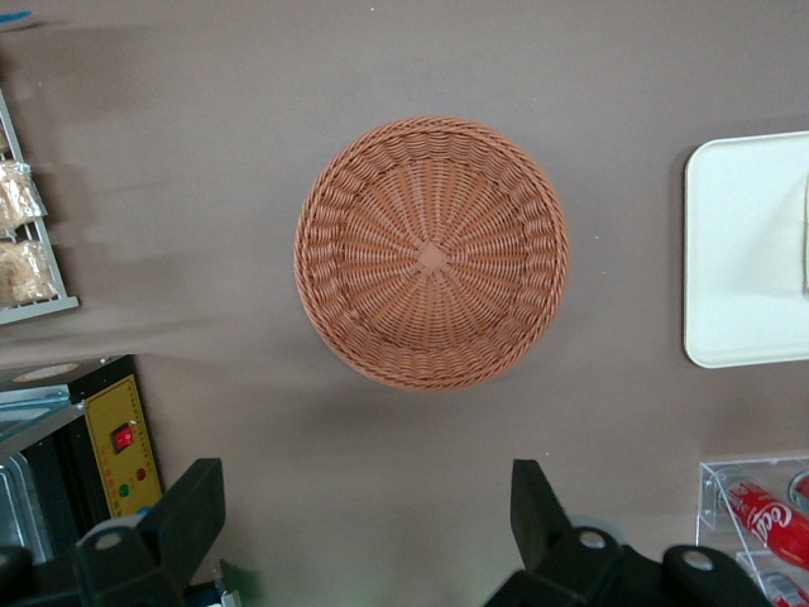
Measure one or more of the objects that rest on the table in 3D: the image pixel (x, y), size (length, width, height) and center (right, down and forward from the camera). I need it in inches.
1. round wicker basket: [431, 253], [11.2, 11.1, 2.2], [1.1, -2.0, 21.7] in

